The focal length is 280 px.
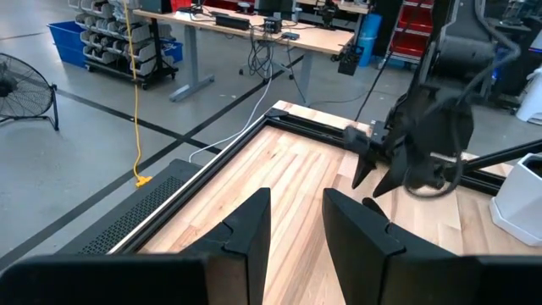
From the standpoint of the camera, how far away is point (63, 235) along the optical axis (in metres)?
1.435

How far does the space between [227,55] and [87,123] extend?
2.298 metres

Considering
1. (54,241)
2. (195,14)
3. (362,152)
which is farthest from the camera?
(195,14)

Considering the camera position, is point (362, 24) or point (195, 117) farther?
point (362, 24)

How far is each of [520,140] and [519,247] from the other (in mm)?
3034

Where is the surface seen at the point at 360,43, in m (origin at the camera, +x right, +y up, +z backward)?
(1.304, 1.666, -4.088)

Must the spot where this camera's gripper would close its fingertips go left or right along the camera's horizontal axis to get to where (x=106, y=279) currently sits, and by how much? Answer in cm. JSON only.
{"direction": "left", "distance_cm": 3.2}

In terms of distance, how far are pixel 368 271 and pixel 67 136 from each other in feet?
8.692

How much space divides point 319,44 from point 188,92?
1544 millimetres

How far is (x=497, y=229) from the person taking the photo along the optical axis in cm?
57.4

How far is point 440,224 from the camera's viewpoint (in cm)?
57.1

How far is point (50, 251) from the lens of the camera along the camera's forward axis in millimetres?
1362

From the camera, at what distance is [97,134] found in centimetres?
220.8

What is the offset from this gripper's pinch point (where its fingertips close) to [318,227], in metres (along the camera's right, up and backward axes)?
(0.079, -0.123, -0.428)

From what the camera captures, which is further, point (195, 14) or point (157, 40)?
point (157, 40)

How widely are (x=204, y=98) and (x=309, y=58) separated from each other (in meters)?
1.175

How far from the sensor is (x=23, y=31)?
11.982 ft

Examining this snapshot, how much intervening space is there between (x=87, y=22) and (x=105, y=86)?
2.238ft

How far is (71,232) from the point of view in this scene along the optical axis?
1458 millimetres

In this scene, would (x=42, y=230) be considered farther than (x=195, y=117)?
No

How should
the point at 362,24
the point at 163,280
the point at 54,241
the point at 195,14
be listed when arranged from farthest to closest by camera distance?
the point at 362,24, the point at 195,14, the point at 54,241, the point at 163,280

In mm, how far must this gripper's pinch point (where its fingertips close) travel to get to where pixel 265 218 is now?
25

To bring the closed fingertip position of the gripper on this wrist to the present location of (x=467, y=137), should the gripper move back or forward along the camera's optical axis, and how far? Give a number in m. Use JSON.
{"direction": "forward", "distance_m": 0.209}

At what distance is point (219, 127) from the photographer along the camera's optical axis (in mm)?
2449

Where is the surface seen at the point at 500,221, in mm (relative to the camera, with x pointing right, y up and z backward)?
(477, -140, -571)

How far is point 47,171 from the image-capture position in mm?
1809

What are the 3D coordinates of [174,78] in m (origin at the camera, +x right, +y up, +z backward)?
(-1.176, 0.907, -3.240)
